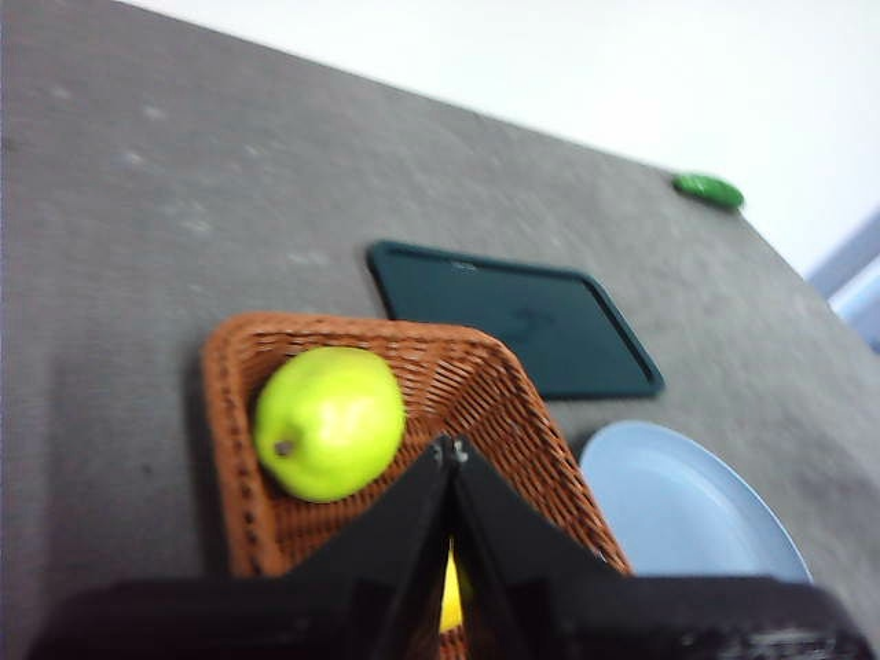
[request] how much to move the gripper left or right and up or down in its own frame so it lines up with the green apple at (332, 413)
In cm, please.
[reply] It's 5.3 cm left and 6.1 cm down.
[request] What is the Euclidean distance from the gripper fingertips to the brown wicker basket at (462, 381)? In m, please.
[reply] Roughly 0.272 m.
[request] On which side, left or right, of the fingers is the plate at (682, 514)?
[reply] My answer: right.
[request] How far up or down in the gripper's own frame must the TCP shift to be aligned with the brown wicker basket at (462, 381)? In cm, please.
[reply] It's 10.1 cm down.
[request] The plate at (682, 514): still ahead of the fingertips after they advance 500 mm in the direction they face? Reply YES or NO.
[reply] NO
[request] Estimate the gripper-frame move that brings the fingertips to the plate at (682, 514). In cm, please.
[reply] Move the gripper 17.4 cm right, 22.3 cm down and 27.8 cm forward.
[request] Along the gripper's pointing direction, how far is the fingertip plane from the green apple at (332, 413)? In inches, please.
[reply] Something like 5.3 in.
